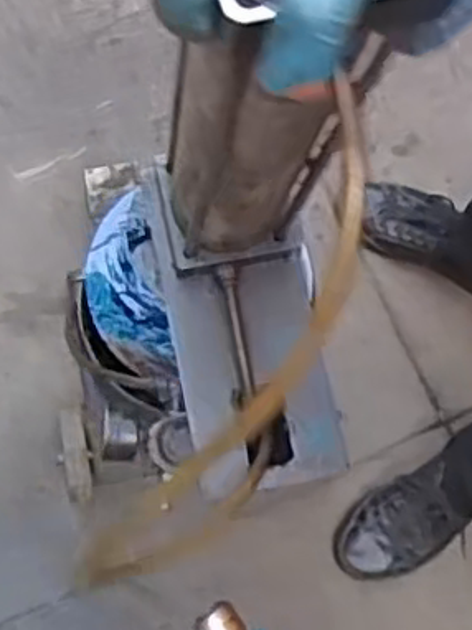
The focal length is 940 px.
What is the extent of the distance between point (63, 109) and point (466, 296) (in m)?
0.588

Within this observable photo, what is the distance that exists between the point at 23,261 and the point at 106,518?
0.339 m

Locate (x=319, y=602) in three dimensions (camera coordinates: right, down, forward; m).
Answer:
(0.095, 0.335, 1.195)

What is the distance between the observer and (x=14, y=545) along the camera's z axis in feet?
3.802

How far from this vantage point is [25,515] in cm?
116.1

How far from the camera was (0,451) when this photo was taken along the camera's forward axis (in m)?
1.161

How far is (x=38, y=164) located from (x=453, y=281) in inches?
22.12

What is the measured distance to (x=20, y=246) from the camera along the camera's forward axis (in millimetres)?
1231

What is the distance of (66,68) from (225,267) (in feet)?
2.574

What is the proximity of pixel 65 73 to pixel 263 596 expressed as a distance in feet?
2.345

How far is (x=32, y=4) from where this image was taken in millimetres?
1257

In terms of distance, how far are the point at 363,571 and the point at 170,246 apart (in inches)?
28.41

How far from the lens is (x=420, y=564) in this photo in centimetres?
119.7

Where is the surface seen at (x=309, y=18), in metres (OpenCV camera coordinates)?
(0.020, -0.079, 0.246)

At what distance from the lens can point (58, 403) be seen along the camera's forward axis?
1.183 meters

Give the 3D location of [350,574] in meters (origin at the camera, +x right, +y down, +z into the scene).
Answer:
(0.133, 0.304, 1.204)

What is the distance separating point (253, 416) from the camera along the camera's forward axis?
57.9 cm

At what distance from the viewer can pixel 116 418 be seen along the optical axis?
680 mm
